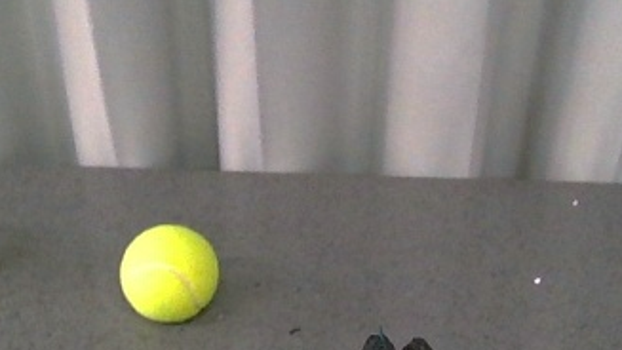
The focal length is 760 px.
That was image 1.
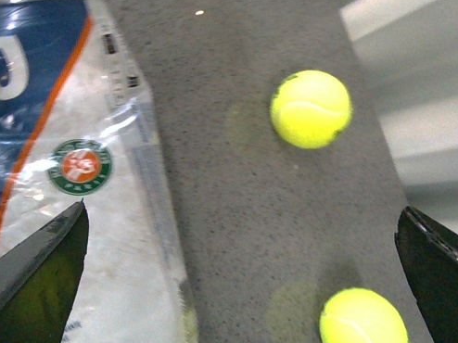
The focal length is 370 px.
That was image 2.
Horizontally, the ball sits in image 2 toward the right.
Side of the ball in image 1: left.
